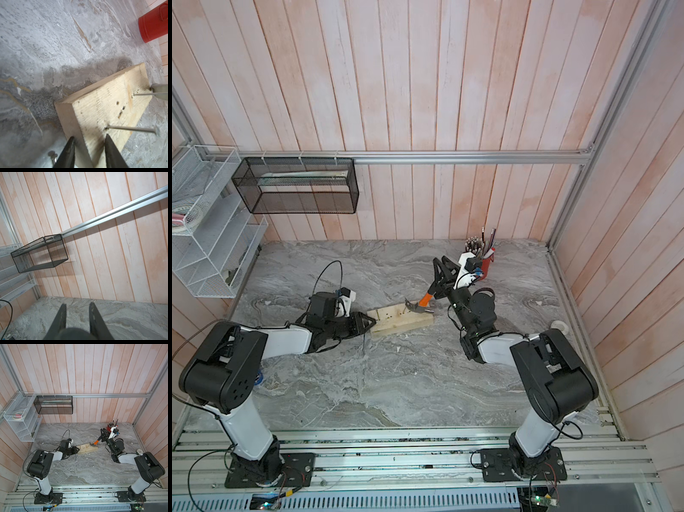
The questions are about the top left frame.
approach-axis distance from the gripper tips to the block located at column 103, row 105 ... 18 millimetres
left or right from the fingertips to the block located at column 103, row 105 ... right
